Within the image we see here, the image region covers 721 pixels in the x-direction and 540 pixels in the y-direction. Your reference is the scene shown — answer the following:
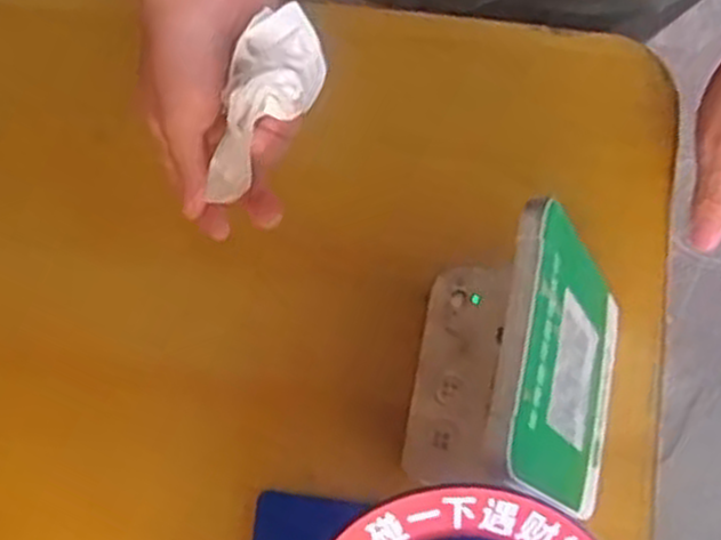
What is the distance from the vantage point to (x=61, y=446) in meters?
0.466

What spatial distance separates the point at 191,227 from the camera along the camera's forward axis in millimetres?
503

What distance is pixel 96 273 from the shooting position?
487mm

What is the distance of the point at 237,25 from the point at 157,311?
17.0 cm

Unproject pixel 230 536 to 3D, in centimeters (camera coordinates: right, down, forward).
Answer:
(-6.9, 14.1, 46.1)

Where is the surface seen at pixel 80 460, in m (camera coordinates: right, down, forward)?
(-0.153, 0.104, 0.466)

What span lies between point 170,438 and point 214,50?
0.685 ft

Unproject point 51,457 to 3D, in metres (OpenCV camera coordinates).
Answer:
(-0.168, 0.102, 0.463)

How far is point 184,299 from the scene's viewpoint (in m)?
0.495

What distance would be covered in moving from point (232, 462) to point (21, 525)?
0.119 meters

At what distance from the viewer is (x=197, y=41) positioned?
1.285 ft

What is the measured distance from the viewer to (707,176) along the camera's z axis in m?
0.495

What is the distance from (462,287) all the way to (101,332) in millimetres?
196

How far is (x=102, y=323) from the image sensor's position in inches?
19.01

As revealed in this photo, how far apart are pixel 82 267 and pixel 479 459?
0.235 metres

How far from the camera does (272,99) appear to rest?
0.403 m

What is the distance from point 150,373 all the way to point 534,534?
24.2cm

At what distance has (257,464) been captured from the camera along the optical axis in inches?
18.76
